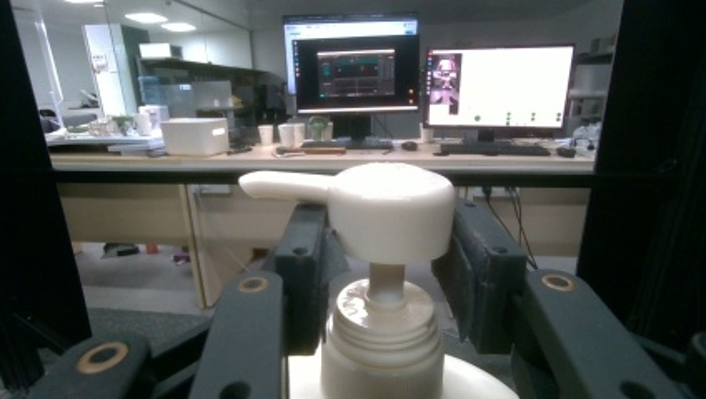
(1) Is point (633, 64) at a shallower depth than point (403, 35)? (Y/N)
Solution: Y
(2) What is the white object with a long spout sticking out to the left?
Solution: It is the pump top of a dispenser bottle.
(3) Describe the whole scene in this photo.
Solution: A dark gripper has its two jaws on either side of the white pump head of a bottle in the foreground. Behind it is a long desk with two lit monitors, keyboards, cups and a white box. Glass panels and ceiling lights can be seen in the background on the left.
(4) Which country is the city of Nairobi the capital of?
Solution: Nairobi is the capital of Kenya.
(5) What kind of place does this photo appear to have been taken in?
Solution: It appears to be an indoor office or lab workspace.
